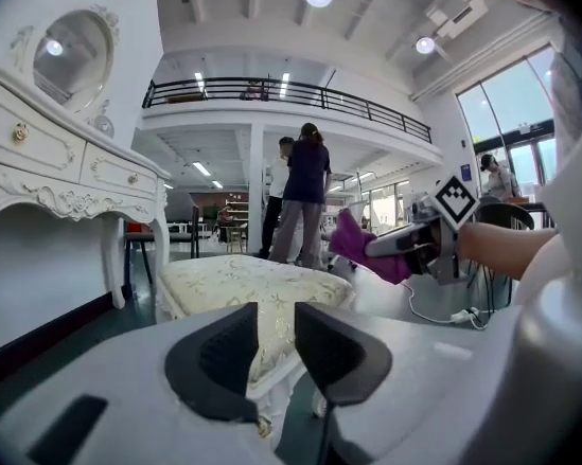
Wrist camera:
1. Would you say the point at (413,155) sits under 1 m away from the camera? Format: JSON
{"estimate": false}
2. does the seat at (254,286) sit further than 0.45 m away from the lens
Format: JSON
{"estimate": false}
3. Length of the straight line joining the seat at (254,286) and the point at (268,109)? Give it in m. Format: JSON
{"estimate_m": 3.40}
4. Where along the depth axis is the point at (400,266), counting from the camera? Give it in m. Format: JSON
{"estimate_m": 0.23}
5. Could you estimate how far the point at (403,161) is from the camera? Give it in m. Format: JSON
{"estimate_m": 4.31}
6. Which one's further back, the point at (391,110) or the point at (243,186)? Format: JSON
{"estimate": "point at (243,186)"}
7. How far is the point at (391,110) to the point at (403,161)? Give it in m. Format: JSON
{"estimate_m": 1.61}
